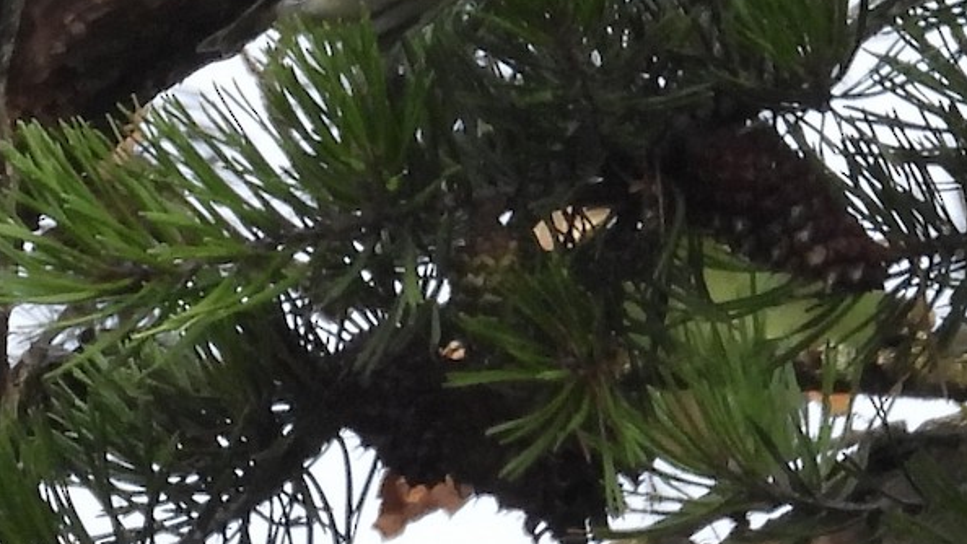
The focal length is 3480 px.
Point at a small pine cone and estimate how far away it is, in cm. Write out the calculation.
Pixel: (775, 207)
Edge pixels: (684, 145), (883, 277)
Size in pixels = √((883 − 684)² + (277 − 145)²) = 239 px
Real size ≈ 5.2 cm
Depth = focal length × real size ÷ size in pixels = 3480 × 5.2 ÷ 239 = 75.7 cm
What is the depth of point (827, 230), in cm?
74.3
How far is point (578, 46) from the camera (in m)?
0.751
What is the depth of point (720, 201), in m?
0.758
